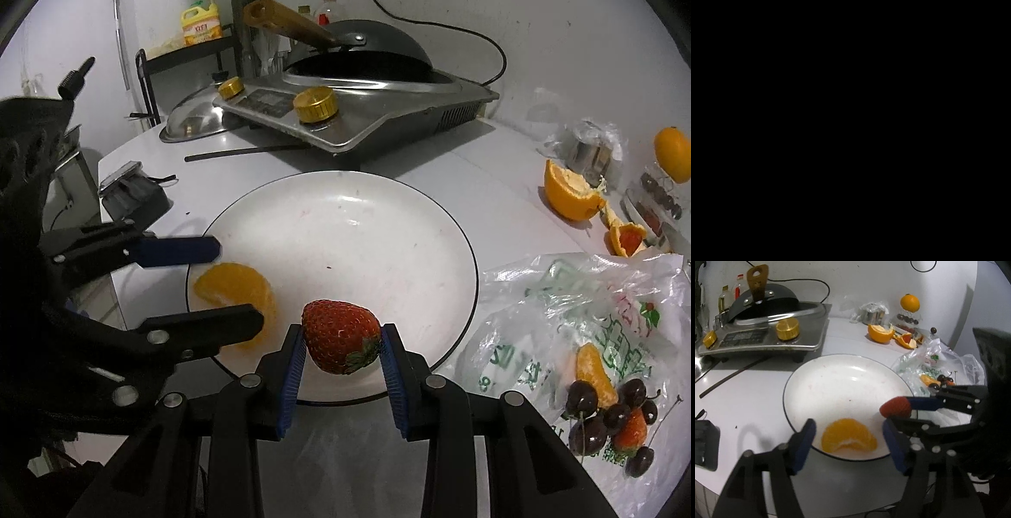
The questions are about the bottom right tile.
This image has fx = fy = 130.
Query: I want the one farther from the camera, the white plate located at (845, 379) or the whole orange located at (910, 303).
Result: The whole orange.
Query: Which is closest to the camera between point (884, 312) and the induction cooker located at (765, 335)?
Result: The induction cooker located at (765, 335).
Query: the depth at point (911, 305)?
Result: About 44.5cm.
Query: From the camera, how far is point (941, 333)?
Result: About 72.7cm.
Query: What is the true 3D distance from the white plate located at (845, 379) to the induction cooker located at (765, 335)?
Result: About 16.7cm.
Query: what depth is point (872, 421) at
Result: About 16.8cm.
